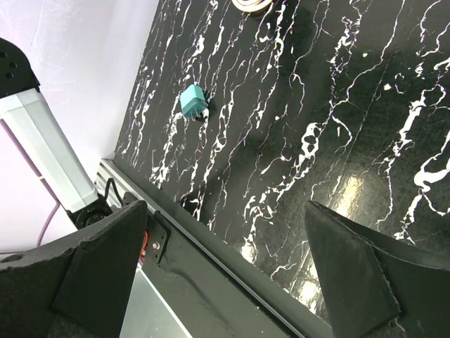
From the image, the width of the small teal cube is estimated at 0.046 metres.
